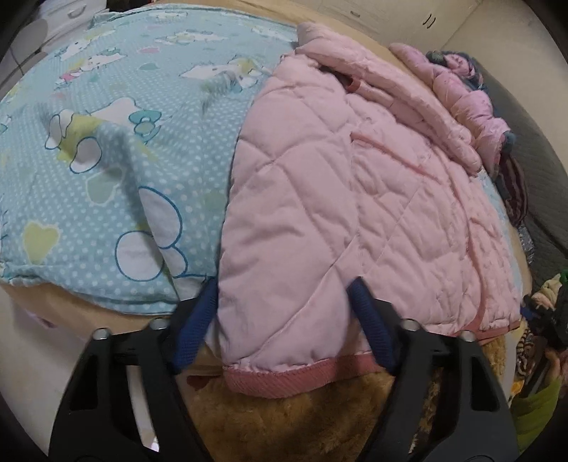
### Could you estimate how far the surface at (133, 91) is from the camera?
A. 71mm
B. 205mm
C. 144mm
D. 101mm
C.

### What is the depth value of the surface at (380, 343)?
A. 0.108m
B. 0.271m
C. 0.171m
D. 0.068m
D.

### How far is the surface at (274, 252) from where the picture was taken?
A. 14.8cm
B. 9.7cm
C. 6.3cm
B.

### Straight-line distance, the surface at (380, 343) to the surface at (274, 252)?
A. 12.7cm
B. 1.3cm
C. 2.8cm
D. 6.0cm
D.

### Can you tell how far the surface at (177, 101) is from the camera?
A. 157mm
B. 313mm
A.

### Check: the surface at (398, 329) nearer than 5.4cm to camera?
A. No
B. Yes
A.

